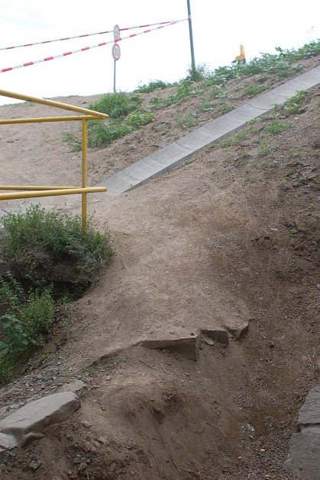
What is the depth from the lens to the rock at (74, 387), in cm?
375.6
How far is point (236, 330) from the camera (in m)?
4.504
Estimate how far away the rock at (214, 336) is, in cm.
439.1
